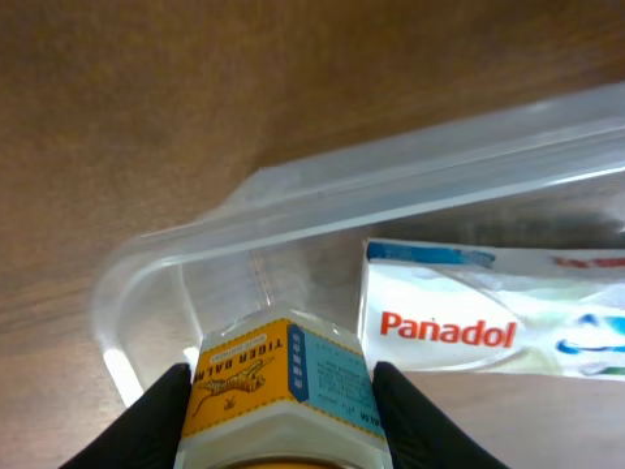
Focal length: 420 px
Operator: Depth to pixel (521, 84), please. Answer in millimeters. Roughly is fine.
Robot: Roughly 160 mm.
Operator: For this image, determine the depth of pixel (547, 199). Answer in millimeters. Roughly is fine.
Robot: Roughly 175 mm.
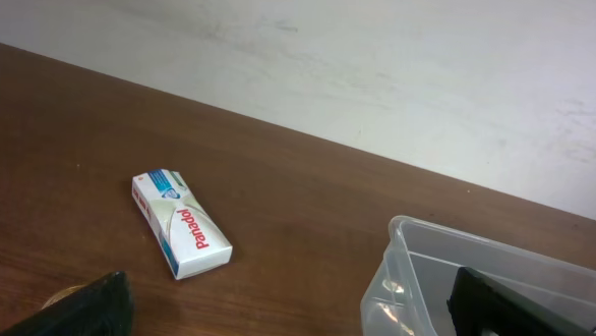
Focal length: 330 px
Operator: Depth to pixel (436, 288), please. Answer in millimeters. Roughly is fine.
Robot: Roughly 308 mm.
Operator: For this image, determine the depth of pixel (173, 164). Answer in millimeters. Roughly is fine.
Robot: Roughly 415 mm.
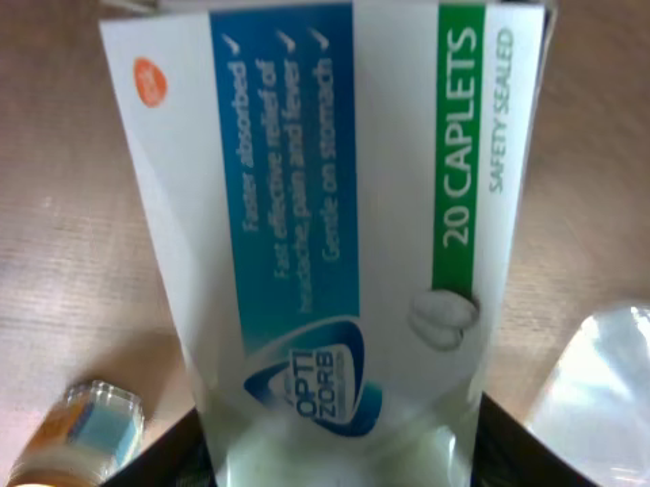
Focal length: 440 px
Operator: Depth to pixel (610, 438), please. Answer in millimeters. Roughly is fine.
Robot: Roughly 221 mm.
Operator: For this image, determine the depth of pixel (546, 240). Answer in millimeters. Roughly is fine.
Robot: Roughly 166 mm.
